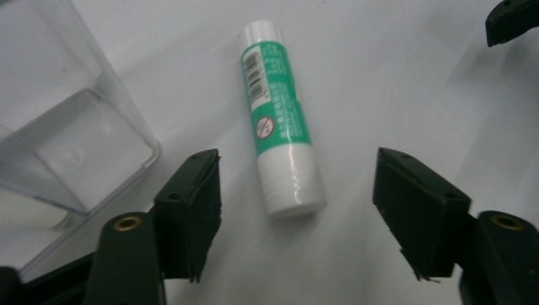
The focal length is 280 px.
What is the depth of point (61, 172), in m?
0.124
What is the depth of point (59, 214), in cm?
10.6
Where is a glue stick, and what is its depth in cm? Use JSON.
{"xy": [289, 173], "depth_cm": 11.4}
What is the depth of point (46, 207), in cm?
9.9
